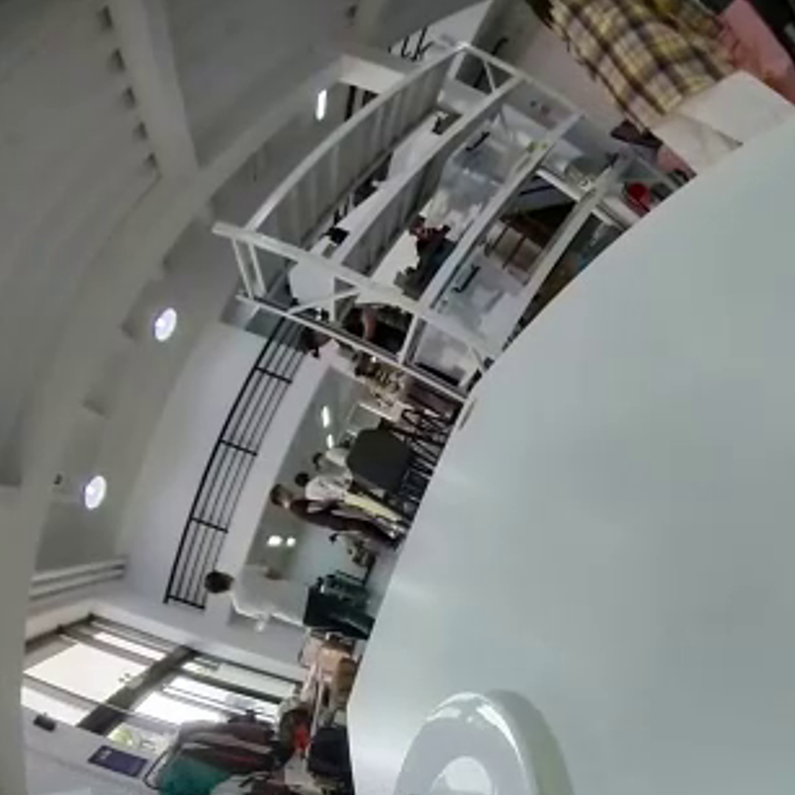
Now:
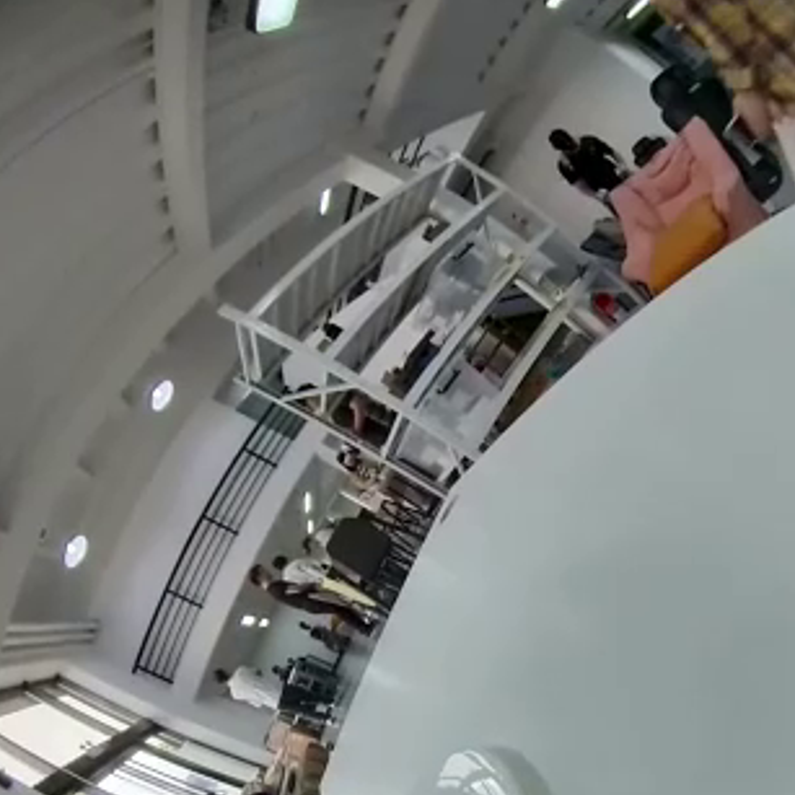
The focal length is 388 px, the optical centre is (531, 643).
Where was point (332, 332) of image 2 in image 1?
[338, 237]
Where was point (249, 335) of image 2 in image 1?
[248, 250]
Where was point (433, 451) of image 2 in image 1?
[453, 354]
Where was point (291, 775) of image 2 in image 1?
[325, 690]
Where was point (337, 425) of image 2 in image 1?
[350, 334]
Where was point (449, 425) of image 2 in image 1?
[469, 325]
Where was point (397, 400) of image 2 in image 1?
[412, 301]
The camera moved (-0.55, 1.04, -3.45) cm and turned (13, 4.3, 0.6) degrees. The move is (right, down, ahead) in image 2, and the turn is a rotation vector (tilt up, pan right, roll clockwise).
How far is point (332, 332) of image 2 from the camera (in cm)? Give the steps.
In image 1: (338, 237)
Lens distortion: too large to triangulate
Depth by eye ≈ 174.1 cm
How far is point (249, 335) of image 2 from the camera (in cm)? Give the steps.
In image 1: (248, 250)
Lens distortion: too large to triangulate
Depth by eye ≈ 140.0 cm
